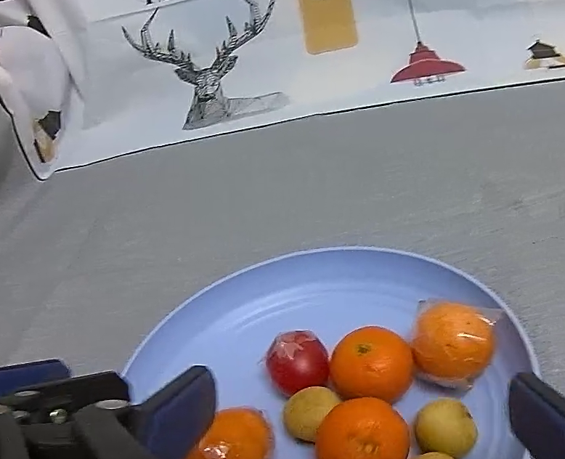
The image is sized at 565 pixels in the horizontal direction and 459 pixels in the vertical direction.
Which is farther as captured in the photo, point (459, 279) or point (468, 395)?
point (459, 279)

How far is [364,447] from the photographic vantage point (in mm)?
198

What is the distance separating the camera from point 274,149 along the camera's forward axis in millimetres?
501

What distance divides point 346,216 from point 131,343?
17.0 centimetres

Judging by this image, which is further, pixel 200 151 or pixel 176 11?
pixel 176 11

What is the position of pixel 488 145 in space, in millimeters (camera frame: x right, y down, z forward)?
(165, -69, 414)

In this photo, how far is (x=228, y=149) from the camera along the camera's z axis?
52.9 cm

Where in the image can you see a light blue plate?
(238, 301)

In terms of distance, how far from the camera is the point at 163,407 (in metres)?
0.113

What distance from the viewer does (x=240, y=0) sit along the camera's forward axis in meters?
0.628

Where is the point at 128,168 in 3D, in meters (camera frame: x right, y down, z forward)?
(-0.165, -0.065, 0.561)

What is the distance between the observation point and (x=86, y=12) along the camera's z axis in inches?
24.96

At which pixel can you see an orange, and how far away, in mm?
[363, 444], 198 mm

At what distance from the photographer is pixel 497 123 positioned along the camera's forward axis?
441mm

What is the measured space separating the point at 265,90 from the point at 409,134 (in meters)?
0.220

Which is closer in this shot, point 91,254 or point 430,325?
point 430,325

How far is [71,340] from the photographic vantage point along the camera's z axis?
34.4cm

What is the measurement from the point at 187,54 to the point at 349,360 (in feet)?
1.713

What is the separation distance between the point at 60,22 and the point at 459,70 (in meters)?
0.504
